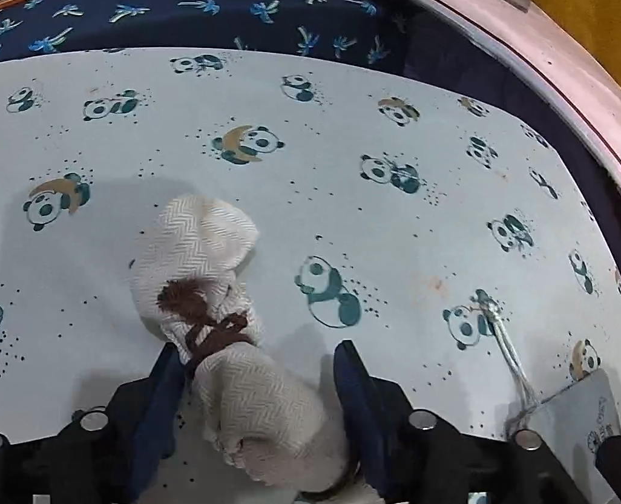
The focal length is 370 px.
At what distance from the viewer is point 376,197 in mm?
184

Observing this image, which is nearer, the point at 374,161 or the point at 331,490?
the point at 331,490

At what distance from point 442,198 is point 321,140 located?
0.075 meters

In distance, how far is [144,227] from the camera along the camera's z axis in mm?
145

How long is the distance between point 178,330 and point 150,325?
0.032 meters

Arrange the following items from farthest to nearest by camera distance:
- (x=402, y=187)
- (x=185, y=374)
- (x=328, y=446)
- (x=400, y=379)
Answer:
(x=402, y=187) > (x=400, y=379) > (x=185, y=374) > (x=328, y=446)

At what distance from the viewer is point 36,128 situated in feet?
0.535

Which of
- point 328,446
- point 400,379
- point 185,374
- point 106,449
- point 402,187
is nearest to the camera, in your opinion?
point 106,449

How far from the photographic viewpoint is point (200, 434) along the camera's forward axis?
0.352ft

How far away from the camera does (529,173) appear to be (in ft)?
0.817

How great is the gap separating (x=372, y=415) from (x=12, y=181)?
0.189 metres

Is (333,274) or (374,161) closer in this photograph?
(333,274)

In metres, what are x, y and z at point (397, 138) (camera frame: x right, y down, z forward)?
(0.055, -0.070, 0.219)

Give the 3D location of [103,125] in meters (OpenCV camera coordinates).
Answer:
(-0.112, -0.071, 0.173)

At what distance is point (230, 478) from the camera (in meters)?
0.102

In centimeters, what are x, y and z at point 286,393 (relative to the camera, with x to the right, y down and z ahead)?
(-0.5, 3.4, 8.4)

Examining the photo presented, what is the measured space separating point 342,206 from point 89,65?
0.663 ft

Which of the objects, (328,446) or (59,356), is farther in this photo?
(59,356)

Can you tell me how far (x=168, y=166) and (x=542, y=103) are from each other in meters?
0.462

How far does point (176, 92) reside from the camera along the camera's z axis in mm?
200

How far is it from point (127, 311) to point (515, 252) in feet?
0.653

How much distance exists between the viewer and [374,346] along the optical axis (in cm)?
14.1

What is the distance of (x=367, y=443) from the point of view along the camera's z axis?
0.080m
